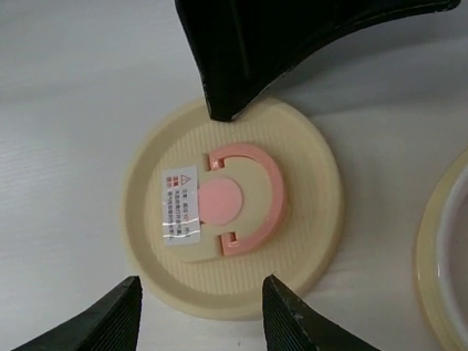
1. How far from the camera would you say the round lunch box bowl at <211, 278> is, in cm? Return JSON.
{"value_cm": 21.0}
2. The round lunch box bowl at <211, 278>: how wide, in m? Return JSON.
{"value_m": 0.111}
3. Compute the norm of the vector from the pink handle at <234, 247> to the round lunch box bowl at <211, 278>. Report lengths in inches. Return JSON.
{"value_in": 0.7}
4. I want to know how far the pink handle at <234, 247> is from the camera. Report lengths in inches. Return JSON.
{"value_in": 8.0}
